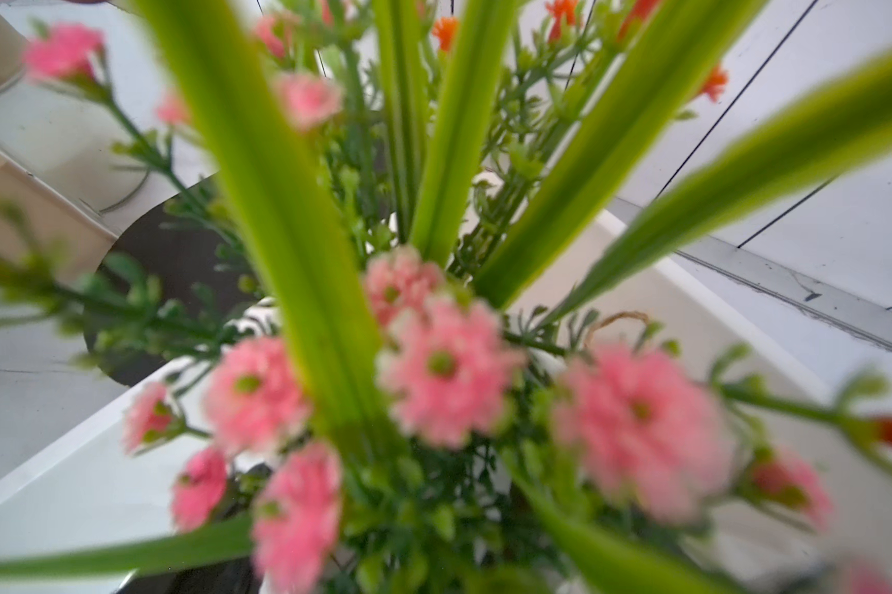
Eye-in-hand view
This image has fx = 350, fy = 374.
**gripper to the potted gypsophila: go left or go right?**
Relative to my fingers, the potted gypsophila is on my right.

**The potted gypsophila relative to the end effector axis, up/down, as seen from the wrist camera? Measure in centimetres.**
To line the gripper up with the potted gypsophila in its own frame, it must move 4 centimetres up.

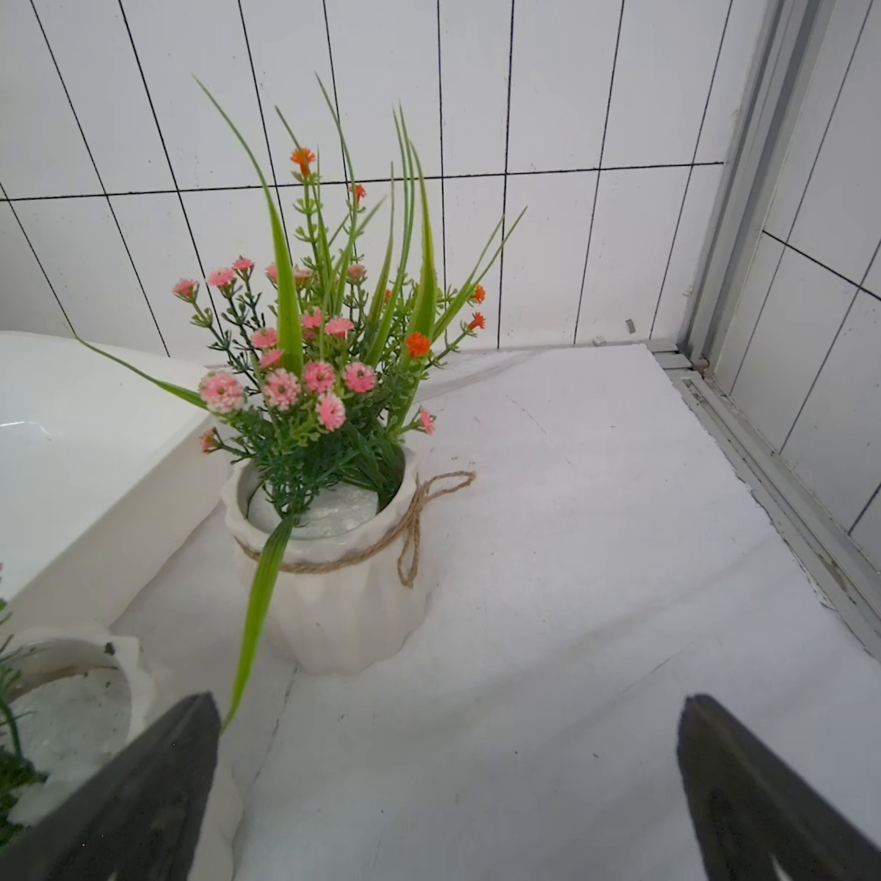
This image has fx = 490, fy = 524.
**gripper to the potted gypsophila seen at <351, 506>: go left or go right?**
Relative to my fingers, the potted gypsophila seen at <351, 506> is on my left.

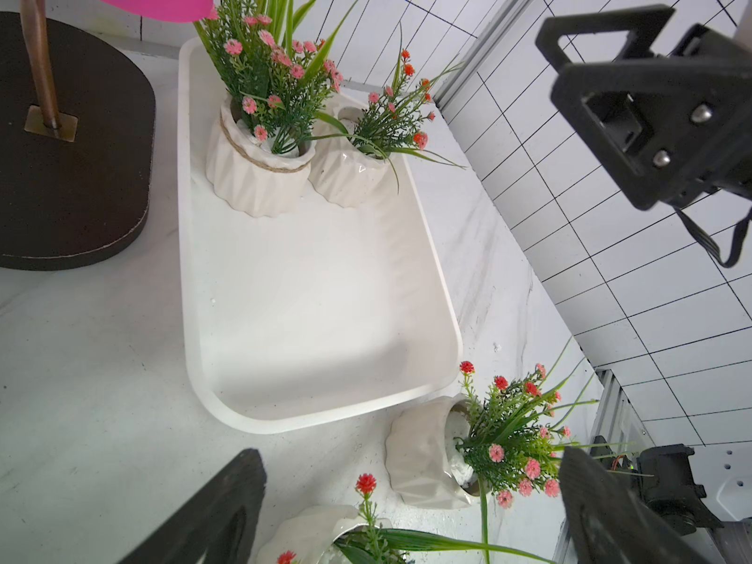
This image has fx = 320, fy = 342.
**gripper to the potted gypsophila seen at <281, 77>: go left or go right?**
Relative to my fingers, the potted gypsophila seen at <281, 77> is on my left.

